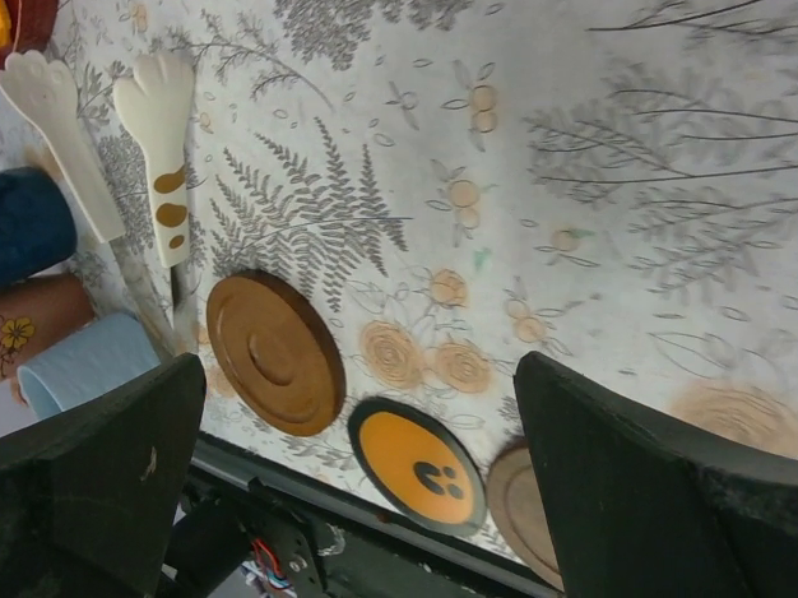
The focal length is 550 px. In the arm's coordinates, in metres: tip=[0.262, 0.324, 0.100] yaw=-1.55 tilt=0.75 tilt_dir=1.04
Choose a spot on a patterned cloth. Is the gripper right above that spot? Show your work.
Patterned cloth: pixel (566, 171)
Where the gripper would land: (513, 253)
Error right in the image ≈ 0.016 m
Error up in the image ≈ 0.035 m
Image right, in the arm's axes = (cos(yaw), sin(yaw)) = (cos(-1.55), sin(-1.55)) = (0.021, -1.000)
Image up, in the arm's axes = (-sin(yaw), cos(yaw)) = (1.000, 0.021)
Move = error right × image right + error up × image up = 0.016 × (0.021, -1.000) + 0.035 × (1.000, 0.021) = (0.035, -0.015) m
Target = tip + move = (0.262, 0.324) + (0.035, -0.015) = (0.297, 0.309) m
Distance to move = √(0.035² + (-0.015)²) = 0.038 m
Lined up (within 0.02 m)? 0.038 ≥ 0.02, so no
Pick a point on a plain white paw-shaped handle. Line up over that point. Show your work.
Plain white paw-shaped handle: pixel (33, 80)
Where the gripper would land: (513, 253)
Error right in the image ≈ -0.320 m
Error up in the image ≈ 0.043 m
Image right, in the arm's axes = (cos(yaw), sin(yaw)) = (cos(-1.55), sin(-1.55)) = (0.021, -1.000)
Image up, in the arm's axes = (-sin(yaw), cos(yaw)) = (1.000, 0.021)
Move = error right × image right + error up × image up = -0.320 × (0.021, -1.000) + 0.043 × (1.000, 0.021) = (0.036, 0.321) m
Target = tip + move = (0.262, 0.324) + (0.036, 0.321) = (0.298, 0.645) m
Distance to move = √(0.036² + 0.321²) = 0.323 m
Already lined up (within 0.02 m)? 0.323 ≥ 0.02, so no
